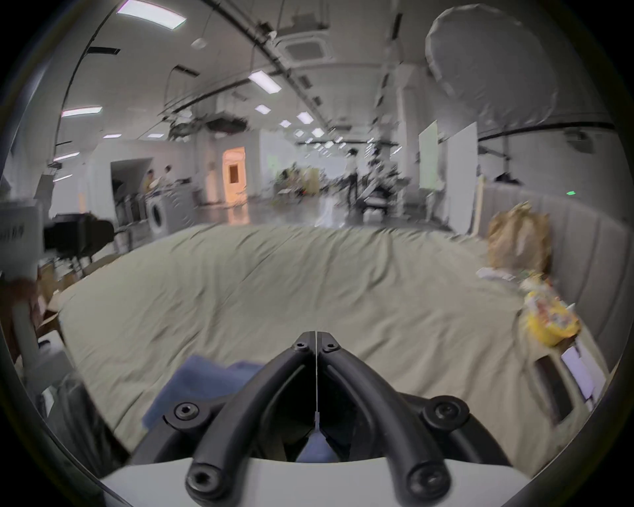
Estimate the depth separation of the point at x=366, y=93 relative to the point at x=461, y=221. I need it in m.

2.71 m

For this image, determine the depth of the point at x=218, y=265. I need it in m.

0.57 m

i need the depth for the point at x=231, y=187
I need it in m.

6.73 m

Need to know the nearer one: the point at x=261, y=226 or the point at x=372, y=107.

the point at x=261, y=226

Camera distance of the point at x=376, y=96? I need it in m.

5.08 m

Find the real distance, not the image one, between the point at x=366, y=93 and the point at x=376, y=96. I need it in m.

0.40 m

